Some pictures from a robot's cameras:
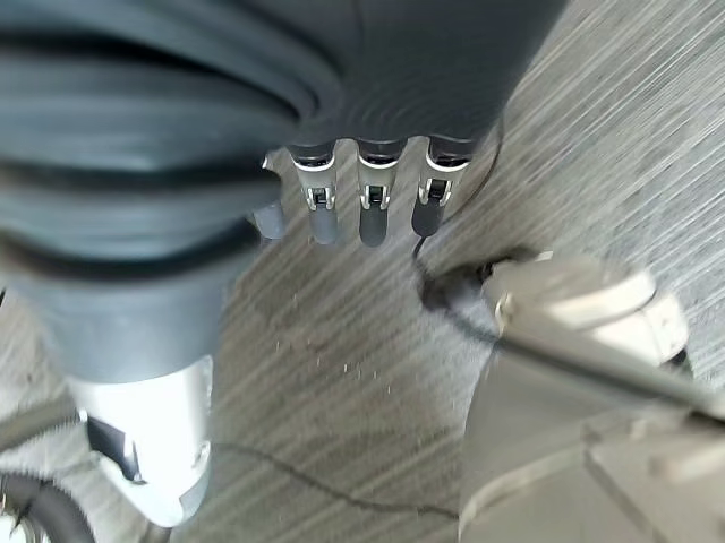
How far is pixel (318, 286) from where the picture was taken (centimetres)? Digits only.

63.9

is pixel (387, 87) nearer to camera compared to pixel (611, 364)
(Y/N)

Y

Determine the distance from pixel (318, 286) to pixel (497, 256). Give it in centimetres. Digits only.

30.2

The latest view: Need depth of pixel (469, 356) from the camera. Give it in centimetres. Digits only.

60.0

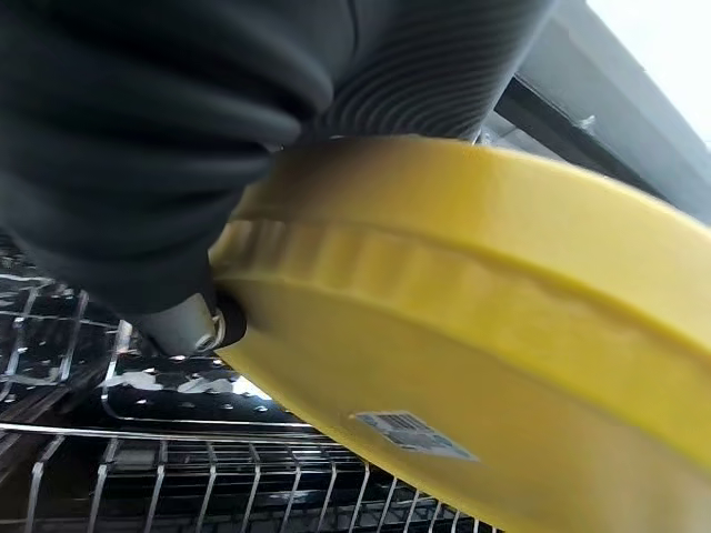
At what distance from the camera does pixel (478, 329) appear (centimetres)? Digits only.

7.6

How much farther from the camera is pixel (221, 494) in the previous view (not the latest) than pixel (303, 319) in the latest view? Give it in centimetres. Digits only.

69.4

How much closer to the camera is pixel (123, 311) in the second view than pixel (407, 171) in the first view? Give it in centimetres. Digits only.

48.0

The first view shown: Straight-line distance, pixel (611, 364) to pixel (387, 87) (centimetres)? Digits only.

20.3

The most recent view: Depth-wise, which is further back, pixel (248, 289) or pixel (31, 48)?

pixel (248, 289)

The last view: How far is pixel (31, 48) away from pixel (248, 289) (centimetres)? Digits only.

6.5

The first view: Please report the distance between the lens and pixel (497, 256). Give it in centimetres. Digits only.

55.5

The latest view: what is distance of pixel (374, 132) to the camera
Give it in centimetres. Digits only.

9.0

